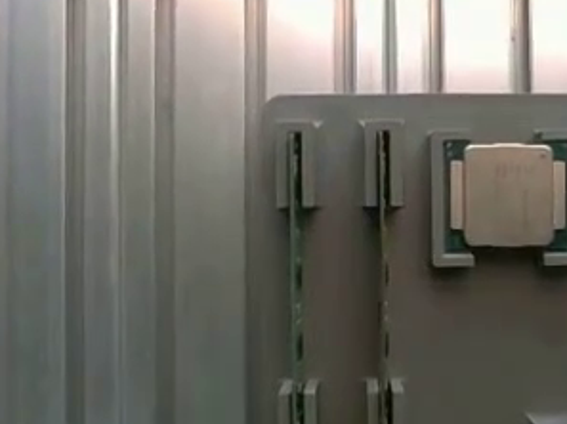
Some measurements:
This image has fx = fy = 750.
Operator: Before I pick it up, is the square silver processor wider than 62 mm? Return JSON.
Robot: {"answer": false}
